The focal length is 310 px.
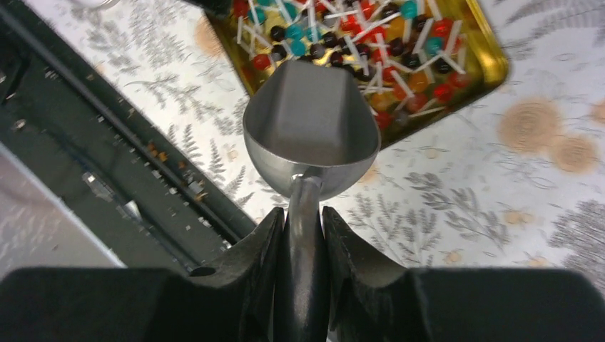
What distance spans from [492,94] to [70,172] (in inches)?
17.51

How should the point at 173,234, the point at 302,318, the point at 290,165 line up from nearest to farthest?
the point at 302,318, the point at 290,165, the point at 173,234

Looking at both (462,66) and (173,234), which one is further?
(173,234)

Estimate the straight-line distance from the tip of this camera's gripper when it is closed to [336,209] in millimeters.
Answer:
155

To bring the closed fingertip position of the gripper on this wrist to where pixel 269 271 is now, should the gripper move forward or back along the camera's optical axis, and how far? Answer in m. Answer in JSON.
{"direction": "back", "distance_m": 0.054}

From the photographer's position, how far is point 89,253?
373 mm

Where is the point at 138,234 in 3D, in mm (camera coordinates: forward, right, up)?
(351, -192, -69)

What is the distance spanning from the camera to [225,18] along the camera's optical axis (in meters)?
0.276

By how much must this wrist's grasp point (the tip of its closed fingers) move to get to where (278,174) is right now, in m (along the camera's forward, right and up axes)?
(0.008, -0.013, 0.018)

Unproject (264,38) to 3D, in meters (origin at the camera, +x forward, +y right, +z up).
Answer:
(0.272, -0.036, 0.121)

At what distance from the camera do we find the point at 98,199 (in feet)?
1.161

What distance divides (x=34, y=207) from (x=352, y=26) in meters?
0.427

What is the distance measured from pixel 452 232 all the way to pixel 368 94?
0.482 ft

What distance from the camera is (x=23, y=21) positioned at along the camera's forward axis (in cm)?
34.2

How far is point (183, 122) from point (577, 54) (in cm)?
34.8

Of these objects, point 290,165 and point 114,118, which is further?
point 114,118

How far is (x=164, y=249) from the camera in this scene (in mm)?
347

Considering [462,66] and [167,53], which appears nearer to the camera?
[462,66]

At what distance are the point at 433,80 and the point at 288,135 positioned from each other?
15.7 centimetres

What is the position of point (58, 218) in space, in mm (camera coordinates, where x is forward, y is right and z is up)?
(373, -301, -54)

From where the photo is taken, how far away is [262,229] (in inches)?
4.31

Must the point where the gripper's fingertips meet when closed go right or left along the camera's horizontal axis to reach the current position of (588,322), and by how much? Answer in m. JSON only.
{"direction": "right", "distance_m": 0.029}

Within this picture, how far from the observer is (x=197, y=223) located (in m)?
0.335

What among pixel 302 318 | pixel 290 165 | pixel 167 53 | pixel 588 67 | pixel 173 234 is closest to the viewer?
pixel 302 318

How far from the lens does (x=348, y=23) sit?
25.4 centimetres

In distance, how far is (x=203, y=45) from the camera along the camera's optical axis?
0.298m

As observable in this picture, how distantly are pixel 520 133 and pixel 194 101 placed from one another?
29.9 cm
